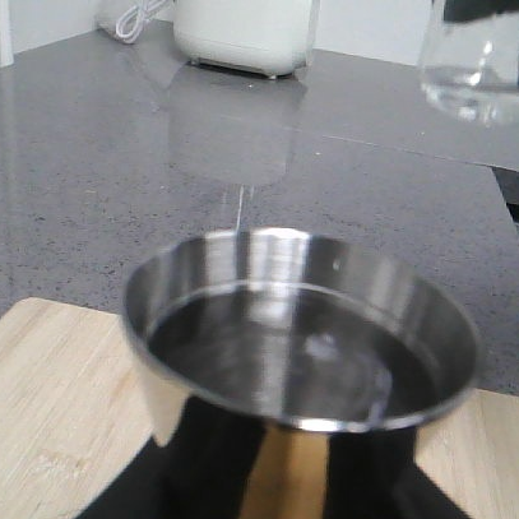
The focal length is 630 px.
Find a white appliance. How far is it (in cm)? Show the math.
Pixel: (264, 37)
Opposite edges: (175, 38), (314, 38)
Span in pixels = 314 - 175 = 139 px
Physical span: about 20.7 cm
Depth = focal length * physical span / span in pixels = 630 * 20.7 / 139 = 93.8 cm
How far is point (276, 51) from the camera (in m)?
0.905
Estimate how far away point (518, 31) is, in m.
0.178
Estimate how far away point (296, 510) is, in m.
0.079
